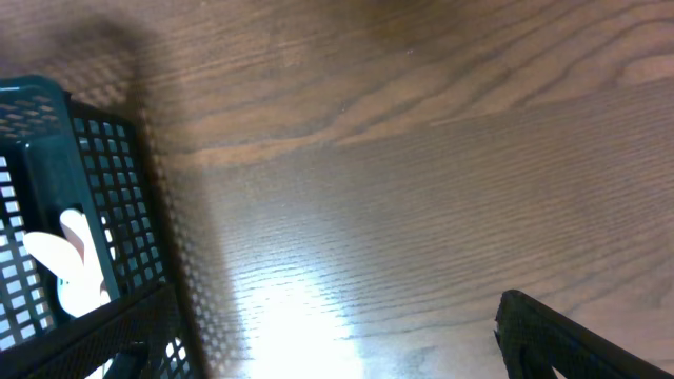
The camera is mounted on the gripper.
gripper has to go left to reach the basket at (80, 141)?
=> yes
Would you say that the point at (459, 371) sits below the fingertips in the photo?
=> Yes.
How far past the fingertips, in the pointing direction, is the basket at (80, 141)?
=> 13.4 cm more.
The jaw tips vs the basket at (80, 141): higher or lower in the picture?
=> The jaw tips are lower in the picture.
